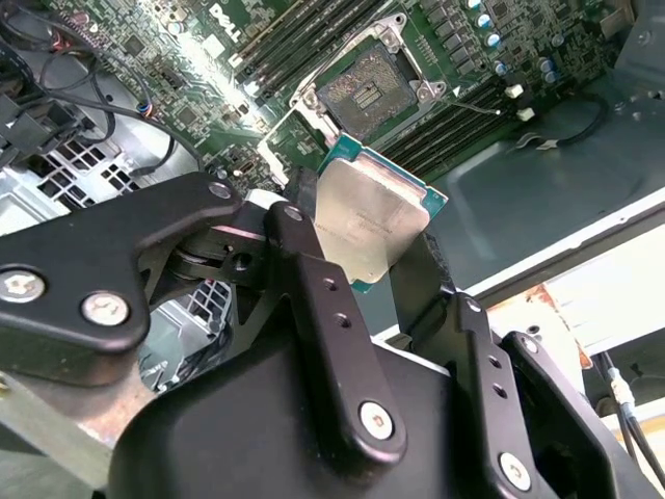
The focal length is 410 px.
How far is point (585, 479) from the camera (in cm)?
8.4
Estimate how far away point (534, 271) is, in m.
0.212
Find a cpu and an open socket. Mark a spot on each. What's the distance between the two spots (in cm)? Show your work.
Cpu: pixel (369, 222), depth ≈ 15.0 cm
Open socket: pixel (366, 93), depth ≈ 30.7 cm
Gap in the image plane ≈ 10.7 cm
Depth gap = 30.7 - 15.0 = 15.7 cm
Total distance = √(gap in the image plane² + depth gap²) = √(10.7² + 15.7²) = 19.0 cm
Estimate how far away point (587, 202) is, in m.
0.220
